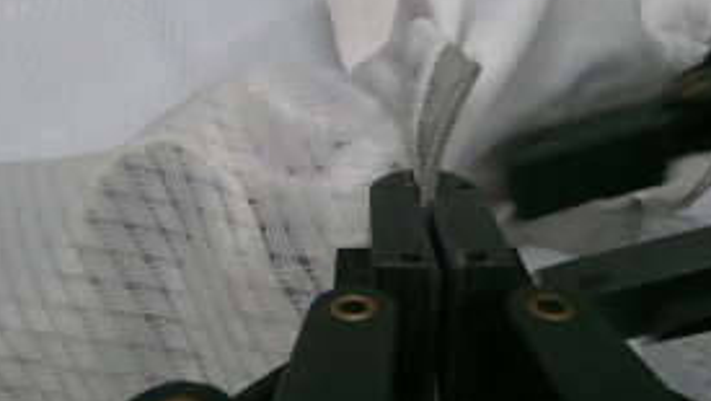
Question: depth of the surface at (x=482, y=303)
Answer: ~7.8 cm

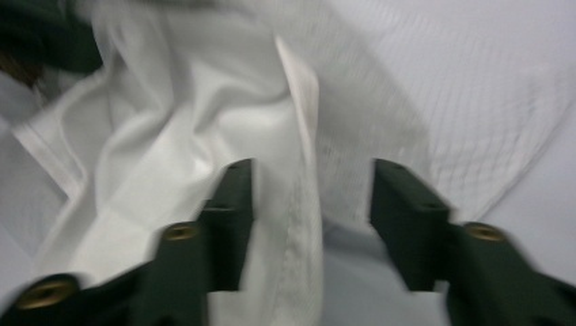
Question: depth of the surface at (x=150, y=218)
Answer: ~15.2 cm

